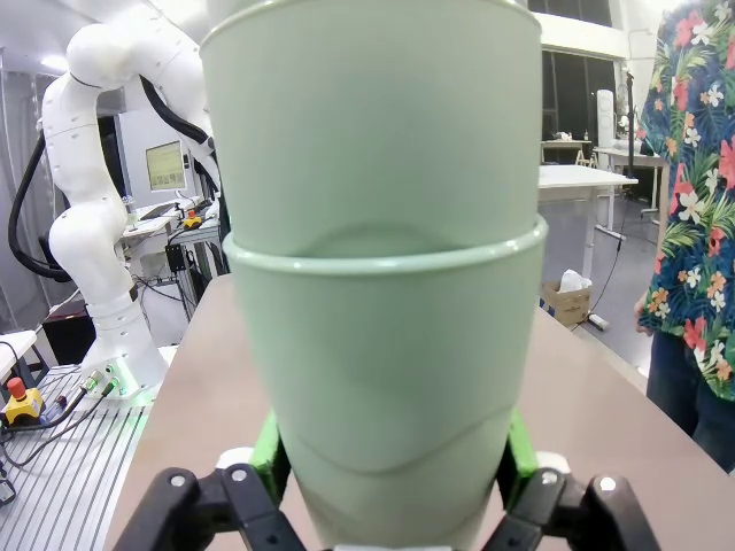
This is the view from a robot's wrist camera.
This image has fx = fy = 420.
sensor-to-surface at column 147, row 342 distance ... 0.775 metres
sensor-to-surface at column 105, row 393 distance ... 0.692 metres
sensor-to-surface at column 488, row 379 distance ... 0.079 metres
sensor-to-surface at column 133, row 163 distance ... 3.763 metres
